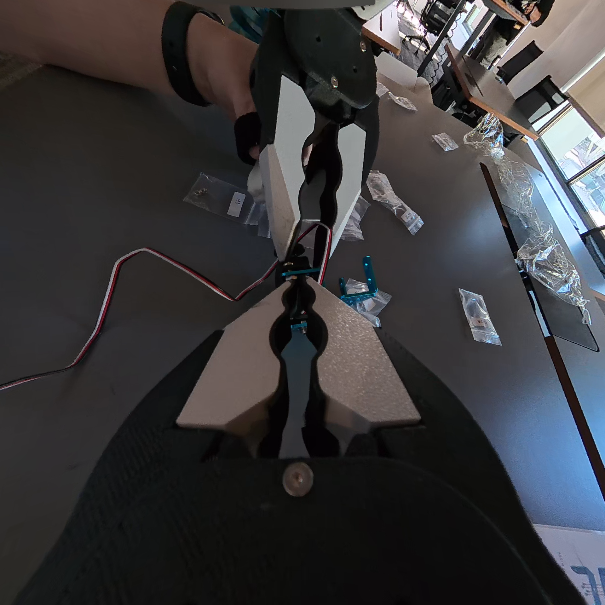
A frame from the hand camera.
Estimate depth: the bracket at (371, 277). About 0.164m.
Report the depth value at the motor at (299, 262). About 0.153m.
Point (273, 410) is how far from the camera? About 0.071m.
What's the as-the-crow-flies distance from the motor at (299, 262) to the bracket at (371, 277)? About 0.048m.
Measure point (525, 488) to point (387, 138), straight line. About 0.457m.
